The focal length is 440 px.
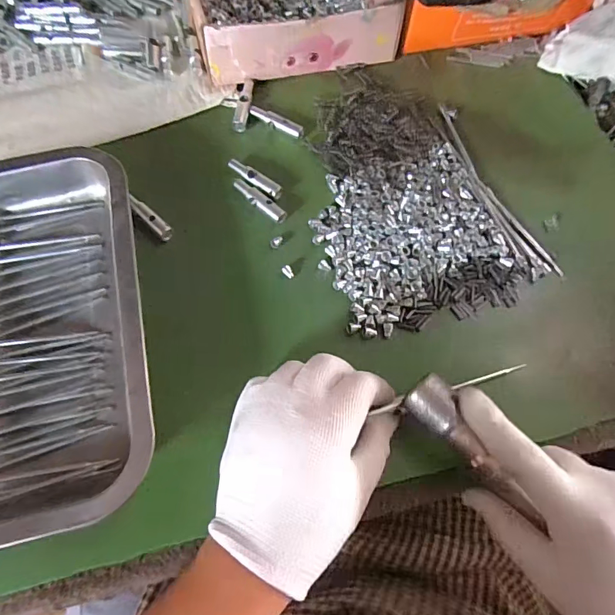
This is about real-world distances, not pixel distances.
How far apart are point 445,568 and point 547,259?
277mm

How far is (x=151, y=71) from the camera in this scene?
39.5 cm

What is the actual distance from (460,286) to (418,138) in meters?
0.14

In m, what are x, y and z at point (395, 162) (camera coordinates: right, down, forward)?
(0.073, -0.120, 0.363)

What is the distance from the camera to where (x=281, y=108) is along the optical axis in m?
0.38

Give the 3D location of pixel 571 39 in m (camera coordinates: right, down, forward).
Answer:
(0.233, -0.236, 0.385)

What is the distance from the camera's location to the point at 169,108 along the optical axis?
386 millimetres

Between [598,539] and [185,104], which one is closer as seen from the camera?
[598,539]

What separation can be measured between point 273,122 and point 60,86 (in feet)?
0.66

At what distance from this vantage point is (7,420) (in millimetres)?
285

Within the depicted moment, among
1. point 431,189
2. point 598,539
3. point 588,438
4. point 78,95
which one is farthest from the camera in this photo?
point 78,95

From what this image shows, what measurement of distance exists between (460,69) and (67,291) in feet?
1.31

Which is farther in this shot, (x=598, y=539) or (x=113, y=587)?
(x=113, y=587)

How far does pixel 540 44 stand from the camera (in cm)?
41.4

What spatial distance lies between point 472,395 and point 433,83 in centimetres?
30.5

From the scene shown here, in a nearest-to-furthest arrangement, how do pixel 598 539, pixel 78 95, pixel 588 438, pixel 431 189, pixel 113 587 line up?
pixel 598 539, pixel 113 587, pixel 588 438, pixel 431 189, pixel 78 95

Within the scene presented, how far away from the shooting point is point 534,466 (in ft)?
0.75

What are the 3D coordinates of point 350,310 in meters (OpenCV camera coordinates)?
(0.031, 0.002, 0.316)

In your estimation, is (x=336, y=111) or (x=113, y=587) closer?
(x=113, y=587)

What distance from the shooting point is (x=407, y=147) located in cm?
36.7

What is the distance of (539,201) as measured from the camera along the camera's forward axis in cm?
35.5

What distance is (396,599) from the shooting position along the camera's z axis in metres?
0.36

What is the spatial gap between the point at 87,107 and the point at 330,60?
22.0 cm
